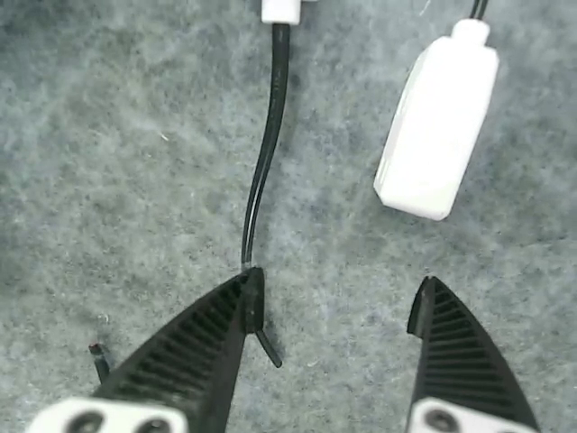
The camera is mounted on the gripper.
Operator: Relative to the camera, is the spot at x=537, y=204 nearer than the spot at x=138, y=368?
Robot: no
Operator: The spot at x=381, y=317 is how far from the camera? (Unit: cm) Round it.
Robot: 17 centimeters
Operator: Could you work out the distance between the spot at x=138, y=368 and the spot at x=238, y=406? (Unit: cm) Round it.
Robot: 10 centimeters
